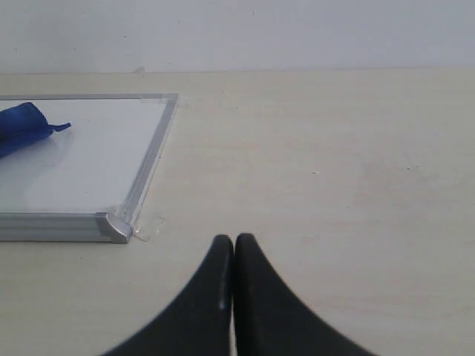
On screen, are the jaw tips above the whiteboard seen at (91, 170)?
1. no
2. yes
1. no
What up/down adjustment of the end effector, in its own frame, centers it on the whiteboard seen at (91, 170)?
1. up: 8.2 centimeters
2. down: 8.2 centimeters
2. down: 8.2 centimeters
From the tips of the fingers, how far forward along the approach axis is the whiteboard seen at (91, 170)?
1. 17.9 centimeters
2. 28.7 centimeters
2. 28.7 centimeters
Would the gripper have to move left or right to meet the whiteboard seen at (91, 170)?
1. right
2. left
2. left
